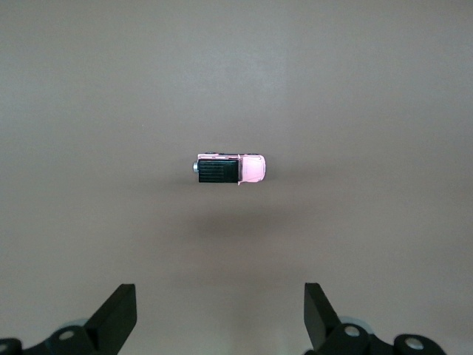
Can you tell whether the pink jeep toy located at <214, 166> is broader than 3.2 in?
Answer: Nope.
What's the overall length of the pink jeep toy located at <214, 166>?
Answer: Estimated 0.127 m.
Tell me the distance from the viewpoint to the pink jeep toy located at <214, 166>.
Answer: Maybe 0.498 m.
